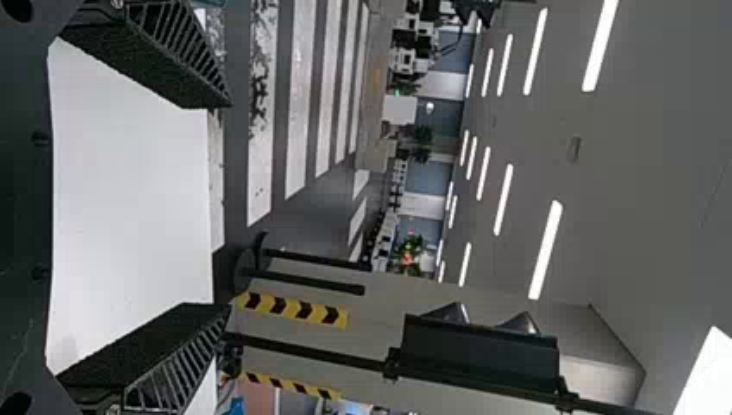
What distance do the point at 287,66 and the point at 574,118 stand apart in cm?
302.4

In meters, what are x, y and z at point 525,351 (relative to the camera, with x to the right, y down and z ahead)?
(0.731, 0.670, 1.706)

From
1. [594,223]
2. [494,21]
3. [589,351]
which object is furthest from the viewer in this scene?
[494,21]

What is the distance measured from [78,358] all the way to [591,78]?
4.355 meters

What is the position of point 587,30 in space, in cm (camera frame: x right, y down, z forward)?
(237.4, -188.1, 397.4)

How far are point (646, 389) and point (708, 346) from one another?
0.577 metres

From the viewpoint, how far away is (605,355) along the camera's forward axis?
2428mm

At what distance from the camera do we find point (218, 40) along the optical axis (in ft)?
6.405

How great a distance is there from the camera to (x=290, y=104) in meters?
3.130

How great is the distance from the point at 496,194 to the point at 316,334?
206.14 inches

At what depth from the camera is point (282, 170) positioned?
3177 mm

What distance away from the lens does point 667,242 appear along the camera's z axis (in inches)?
89.82

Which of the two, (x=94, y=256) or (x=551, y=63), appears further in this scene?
(x=551, y=63)

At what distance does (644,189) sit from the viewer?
8.499 ft

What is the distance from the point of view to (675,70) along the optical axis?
2.460 m

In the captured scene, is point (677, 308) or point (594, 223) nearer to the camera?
point (677, 308)

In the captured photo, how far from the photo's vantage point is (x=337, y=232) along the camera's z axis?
19.923 feet

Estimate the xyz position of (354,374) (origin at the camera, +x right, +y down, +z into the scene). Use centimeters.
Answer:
(-8.1, 120.1, 265.9)

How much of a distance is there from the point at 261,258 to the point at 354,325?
93.3cm

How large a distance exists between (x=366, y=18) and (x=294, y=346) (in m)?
5.341

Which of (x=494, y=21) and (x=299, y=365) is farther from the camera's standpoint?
(x=494, y=21)

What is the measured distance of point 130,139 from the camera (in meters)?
0.486

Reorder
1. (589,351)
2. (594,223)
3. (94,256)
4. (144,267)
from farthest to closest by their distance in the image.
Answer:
(594,223), (589,351), (144,267), (94,256)
